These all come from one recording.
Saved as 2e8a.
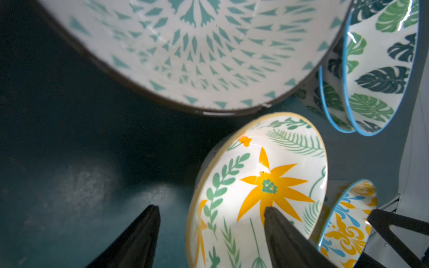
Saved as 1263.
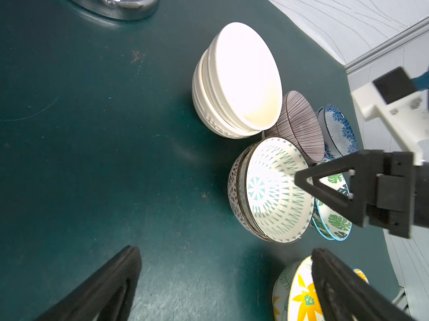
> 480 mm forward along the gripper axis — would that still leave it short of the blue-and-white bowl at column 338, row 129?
No.
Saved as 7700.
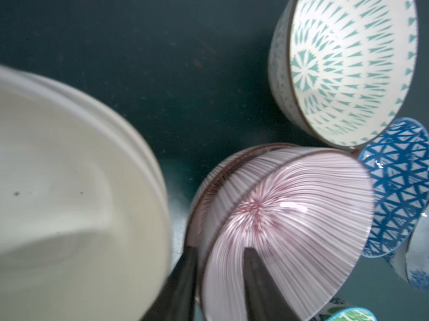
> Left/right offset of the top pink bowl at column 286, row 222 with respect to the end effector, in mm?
50 mm to the right to line up with the top pink bowl at column 286, row 222.
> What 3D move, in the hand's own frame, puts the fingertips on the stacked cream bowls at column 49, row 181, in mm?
Go 107 mm to the left, 25 mm up and 31 mm forward.
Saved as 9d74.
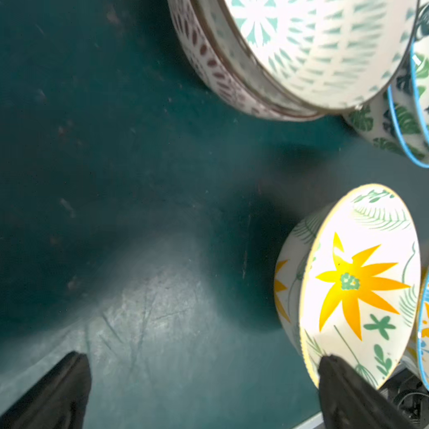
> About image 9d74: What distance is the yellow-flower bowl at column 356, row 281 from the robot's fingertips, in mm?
That's about 159 mm.
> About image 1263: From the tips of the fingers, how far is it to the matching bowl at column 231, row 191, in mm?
I'd put it at 115 mm.
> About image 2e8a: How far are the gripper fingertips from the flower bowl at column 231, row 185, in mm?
Looks like 46 mm.
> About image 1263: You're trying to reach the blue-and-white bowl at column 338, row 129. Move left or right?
Right.
